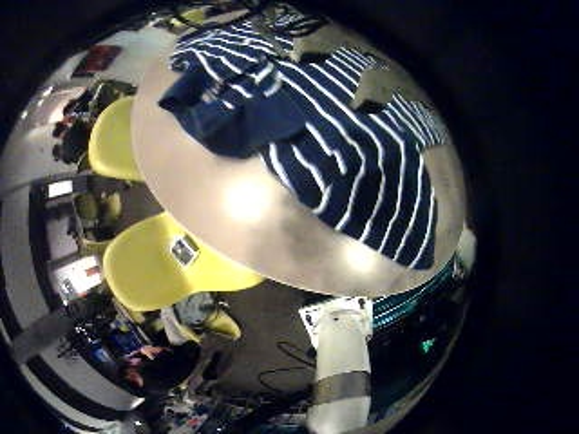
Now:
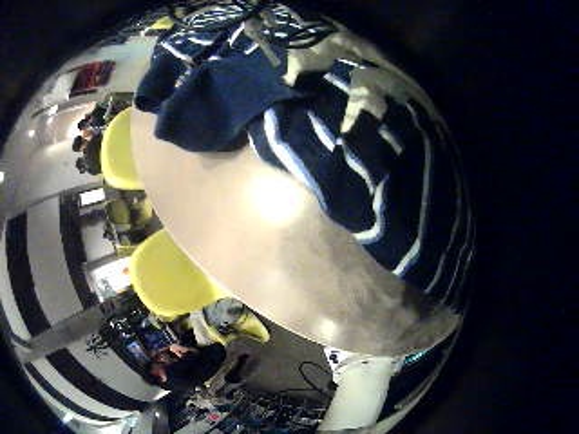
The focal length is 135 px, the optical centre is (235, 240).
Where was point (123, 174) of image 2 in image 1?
[112, 164]
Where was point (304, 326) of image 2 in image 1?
[286, 276]
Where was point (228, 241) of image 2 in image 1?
[232, 218]
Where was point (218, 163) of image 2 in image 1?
[232, 165]
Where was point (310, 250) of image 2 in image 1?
[287, 220]
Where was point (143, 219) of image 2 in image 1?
[110, 215]
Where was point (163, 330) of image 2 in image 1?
[134, 332]
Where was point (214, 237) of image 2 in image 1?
[220, 216]
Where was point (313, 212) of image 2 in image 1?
[289, 199]
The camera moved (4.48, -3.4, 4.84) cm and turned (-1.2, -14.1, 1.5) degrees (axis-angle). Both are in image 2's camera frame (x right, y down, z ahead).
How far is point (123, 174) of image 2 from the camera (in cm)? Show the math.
Same point in image 1: (112, 164)
Lens distortion: too large to triangulate
Estimated depth ≈ 34.1 cm
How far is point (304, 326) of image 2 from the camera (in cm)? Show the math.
Same point in image 1: (286, 276)
Lens distortion: too large to triangulate
Estimated depth ≈ 9.7 cm
